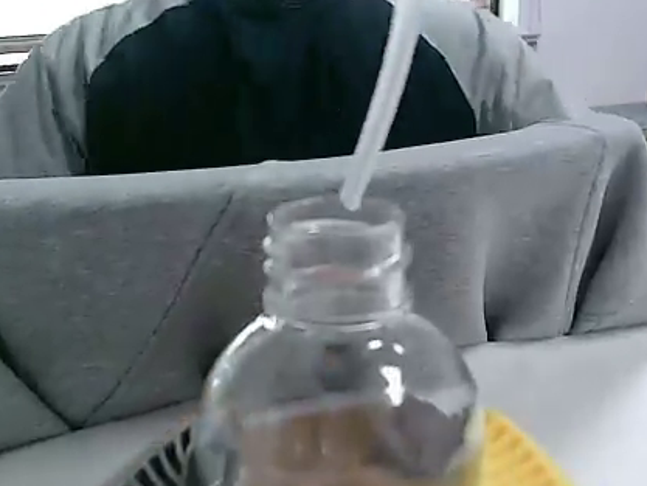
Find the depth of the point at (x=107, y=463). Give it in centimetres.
43.7 centimetres
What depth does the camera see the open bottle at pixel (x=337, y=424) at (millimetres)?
91 millimetres
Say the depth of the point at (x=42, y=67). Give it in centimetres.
53.1 centimetres
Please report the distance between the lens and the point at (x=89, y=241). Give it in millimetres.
435 millimetres
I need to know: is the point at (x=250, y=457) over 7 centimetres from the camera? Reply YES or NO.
YES
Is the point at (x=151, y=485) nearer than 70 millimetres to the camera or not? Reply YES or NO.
NO
